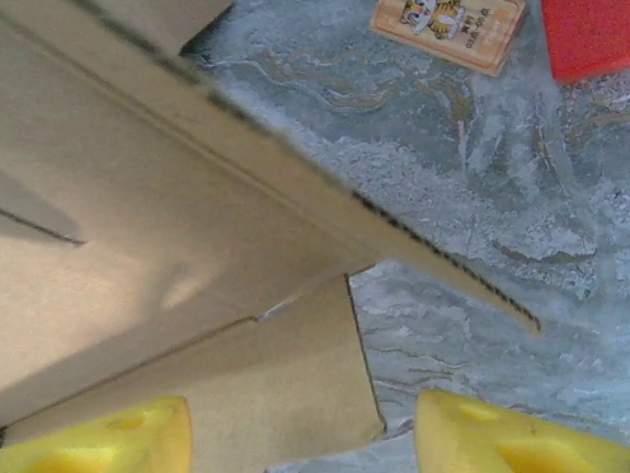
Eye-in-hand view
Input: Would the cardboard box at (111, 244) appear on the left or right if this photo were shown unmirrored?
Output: left
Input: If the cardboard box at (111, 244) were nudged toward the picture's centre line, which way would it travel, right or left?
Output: right
